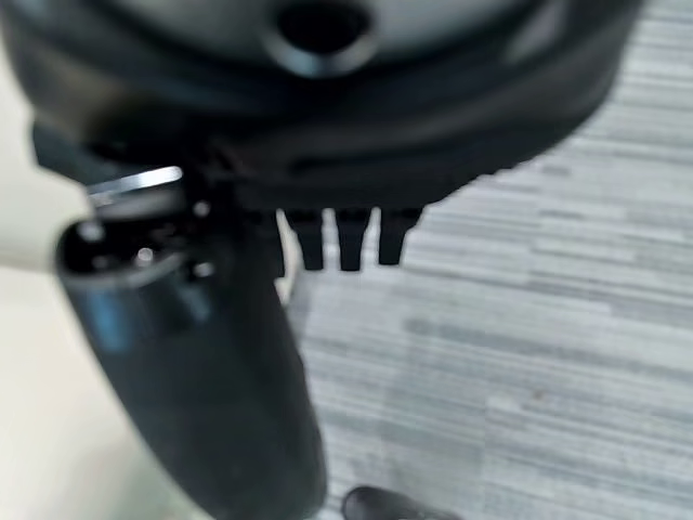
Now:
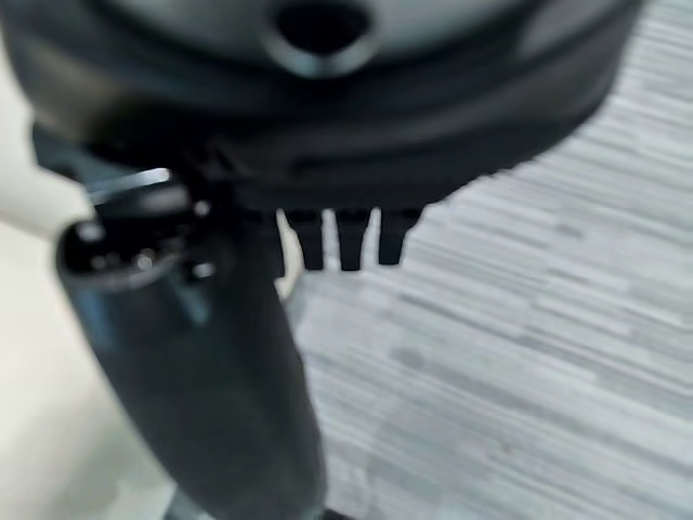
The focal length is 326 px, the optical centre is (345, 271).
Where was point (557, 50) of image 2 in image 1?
on the gripper
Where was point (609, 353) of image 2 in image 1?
[618, 282]
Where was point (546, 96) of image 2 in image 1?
on the gripper
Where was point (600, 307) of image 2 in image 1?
[600, 238]
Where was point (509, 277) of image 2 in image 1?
[505, 228]
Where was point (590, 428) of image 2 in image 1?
[614, 358]
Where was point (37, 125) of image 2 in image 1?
on the gripper
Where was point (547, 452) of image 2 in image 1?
[576, 390]
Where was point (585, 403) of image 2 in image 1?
[604, 335]
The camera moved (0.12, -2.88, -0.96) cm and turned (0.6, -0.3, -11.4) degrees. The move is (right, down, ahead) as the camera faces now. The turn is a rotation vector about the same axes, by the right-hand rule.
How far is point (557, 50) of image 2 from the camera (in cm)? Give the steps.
Same point in image 1: it moves with the camera, so can't triangulate
Depth ≈ 3.9 cm
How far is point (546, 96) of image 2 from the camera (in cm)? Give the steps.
Same point in image 1: it moves with the camera, so can't triangulate
Depth ≈ 4.4 cm
